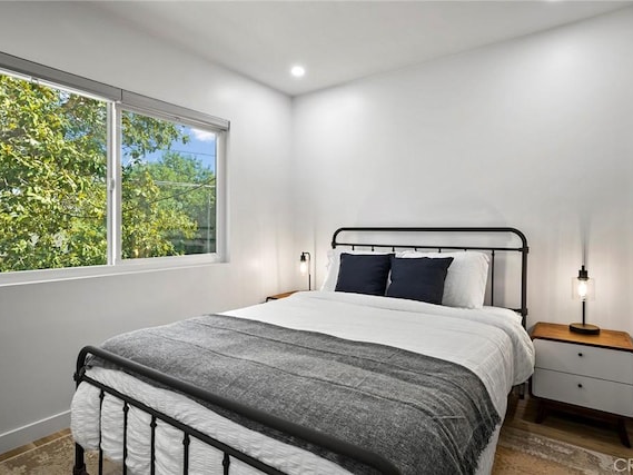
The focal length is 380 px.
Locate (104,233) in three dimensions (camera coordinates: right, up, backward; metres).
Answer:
(-1.51, 0.03, -2.78)

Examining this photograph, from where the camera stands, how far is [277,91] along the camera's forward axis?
4.02 meters

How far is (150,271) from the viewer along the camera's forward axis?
2.91m

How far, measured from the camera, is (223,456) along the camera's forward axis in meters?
1.24

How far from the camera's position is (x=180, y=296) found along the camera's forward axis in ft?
10.2

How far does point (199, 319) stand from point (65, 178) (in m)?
1.32

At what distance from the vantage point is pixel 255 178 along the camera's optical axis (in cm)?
378

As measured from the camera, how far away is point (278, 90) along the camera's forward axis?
4013 millimetres

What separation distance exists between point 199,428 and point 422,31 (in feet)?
9.53

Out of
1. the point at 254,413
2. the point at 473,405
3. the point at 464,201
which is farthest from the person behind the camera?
the point at 464,201

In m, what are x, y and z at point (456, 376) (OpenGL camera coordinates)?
(0.54, -0.54, -1.46)

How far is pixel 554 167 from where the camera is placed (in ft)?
8.92

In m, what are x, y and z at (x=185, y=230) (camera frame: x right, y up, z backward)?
(-1.13, 0.06, -3.35)

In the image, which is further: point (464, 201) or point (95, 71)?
point (464, 201)

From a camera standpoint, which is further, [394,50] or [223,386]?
[394,50]

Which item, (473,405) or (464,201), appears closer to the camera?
(473,405)

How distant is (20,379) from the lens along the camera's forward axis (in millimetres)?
2286

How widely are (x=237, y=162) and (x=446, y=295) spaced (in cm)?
220

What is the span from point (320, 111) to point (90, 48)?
6.87 feet

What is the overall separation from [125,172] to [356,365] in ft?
7.61

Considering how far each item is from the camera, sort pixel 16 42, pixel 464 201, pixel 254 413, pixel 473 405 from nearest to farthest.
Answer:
pixel 254 413 < pixel 473 405 < pixel 16 42 < pixel 464 201

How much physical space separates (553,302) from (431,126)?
170cm

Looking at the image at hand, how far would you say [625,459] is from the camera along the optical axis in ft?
6.56
